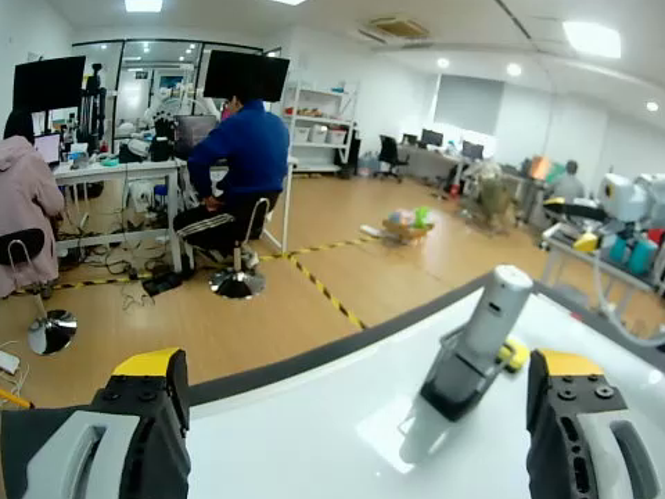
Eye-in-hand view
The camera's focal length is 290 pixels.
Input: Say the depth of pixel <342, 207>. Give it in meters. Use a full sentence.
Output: The range from the camera to pixel <342, 207> is 3.52 m.
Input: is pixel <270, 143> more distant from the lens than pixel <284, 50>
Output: No
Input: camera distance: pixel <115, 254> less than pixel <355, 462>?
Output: No
